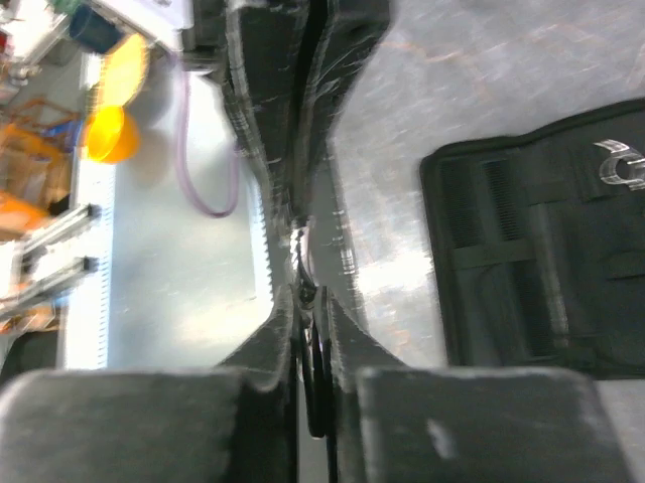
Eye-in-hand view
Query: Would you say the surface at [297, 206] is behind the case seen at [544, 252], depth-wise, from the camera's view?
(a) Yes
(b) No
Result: b
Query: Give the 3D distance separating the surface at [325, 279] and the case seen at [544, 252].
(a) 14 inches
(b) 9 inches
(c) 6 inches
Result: b
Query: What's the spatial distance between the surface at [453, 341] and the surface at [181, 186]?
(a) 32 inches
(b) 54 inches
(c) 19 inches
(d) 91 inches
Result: c
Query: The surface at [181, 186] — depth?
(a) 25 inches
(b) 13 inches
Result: a
